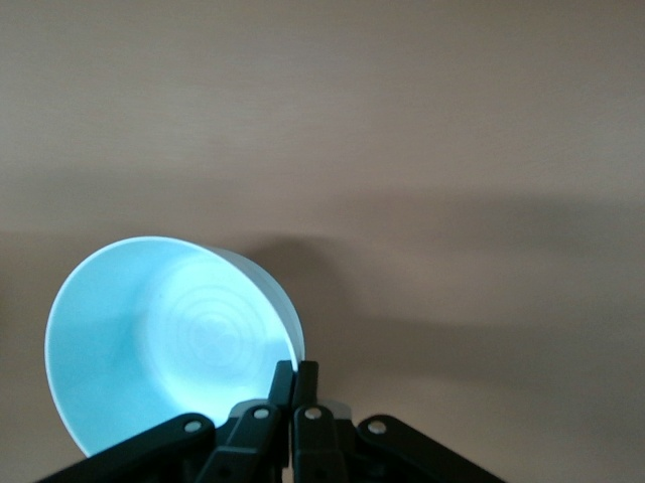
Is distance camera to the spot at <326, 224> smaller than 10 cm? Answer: No
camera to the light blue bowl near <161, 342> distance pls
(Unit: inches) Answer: Looks like 7.9 in.
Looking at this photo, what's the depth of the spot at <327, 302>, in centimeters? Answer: Approximately 23.7 cm.
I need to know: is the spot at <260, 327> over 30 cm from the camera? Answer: No
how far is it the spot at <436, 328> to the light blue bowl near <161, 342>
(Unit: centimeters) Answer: ~15.3 cm
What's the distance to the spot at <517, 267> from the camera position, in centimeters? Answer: It's roughly 21.5 cm from the lens.
